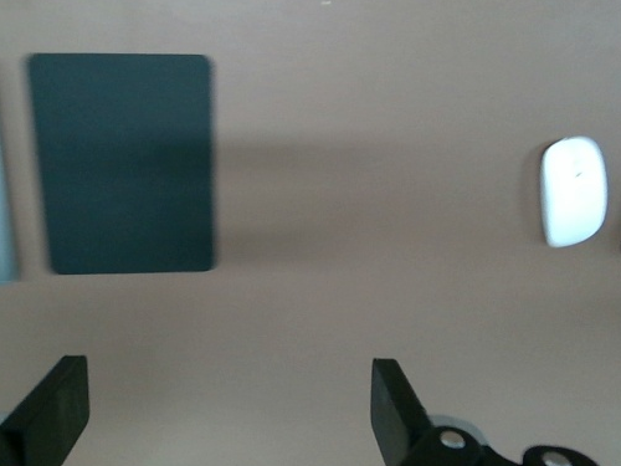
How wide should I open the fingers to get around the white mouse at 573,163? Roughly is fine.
Roughly 6 centimetres.
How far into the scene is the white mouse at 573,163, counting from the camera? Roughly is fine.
Maybe 47 centimetres.
